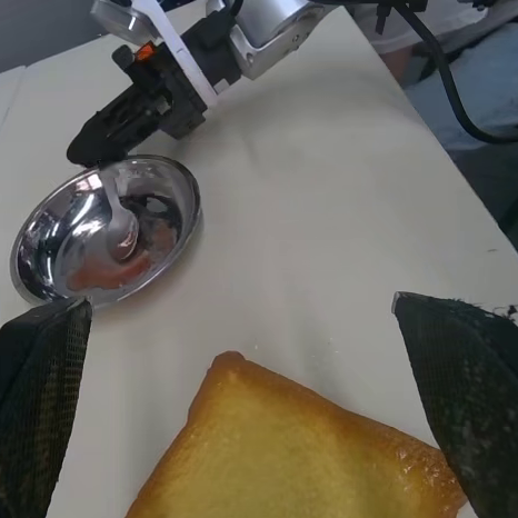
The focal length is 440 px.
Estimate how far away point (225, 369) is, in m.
0.21
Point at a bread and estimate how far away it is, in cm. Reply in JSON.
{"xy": [268, 458], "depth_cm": 17.7}
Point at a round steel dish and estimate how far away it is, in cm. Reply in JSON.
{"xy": [60, 258], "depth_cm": 31.7}
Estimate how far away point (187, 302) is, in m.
0.27
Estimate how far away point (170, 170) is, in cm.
30.9
